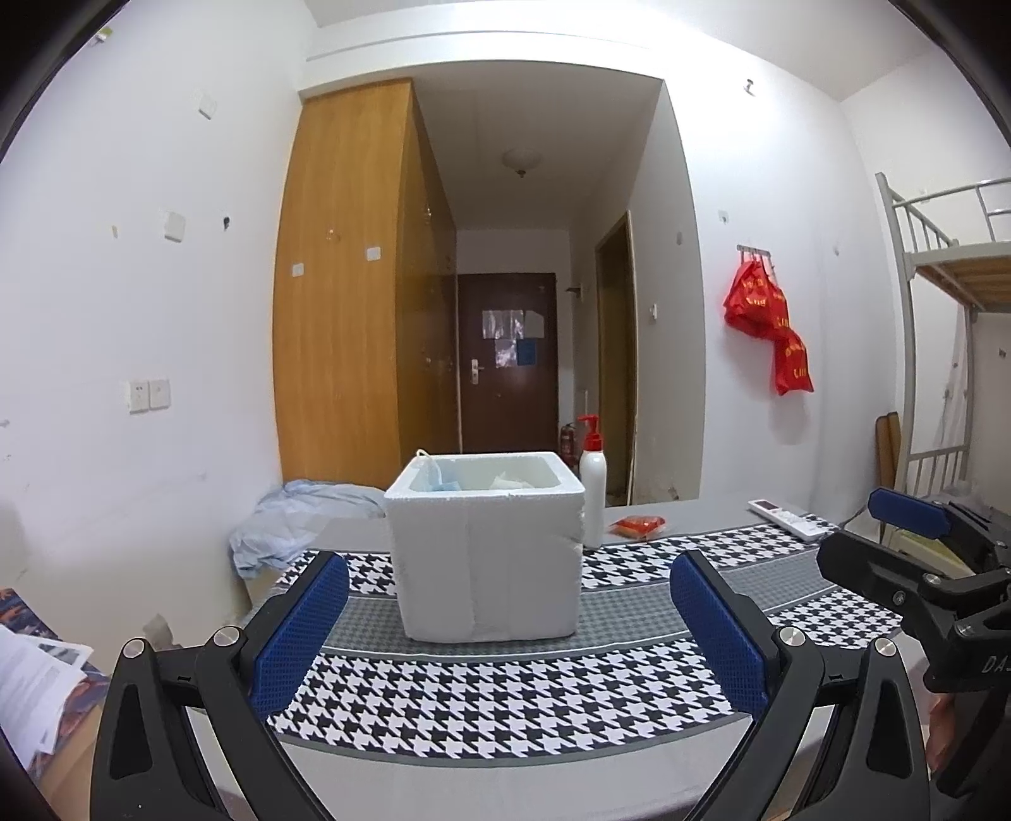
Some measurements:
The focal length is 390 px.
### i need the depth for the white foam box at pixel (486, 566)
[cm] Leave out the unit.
33.6

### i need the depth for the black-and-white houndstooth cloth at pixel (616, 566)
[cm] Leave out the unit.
50.5

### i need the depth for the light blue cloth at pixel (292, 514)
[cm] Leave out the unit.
129.3

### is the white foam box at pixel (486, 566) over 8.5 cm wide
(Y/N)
Y

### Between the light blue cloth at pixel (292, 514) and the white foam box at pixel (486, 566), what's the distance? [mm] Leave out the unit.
1257

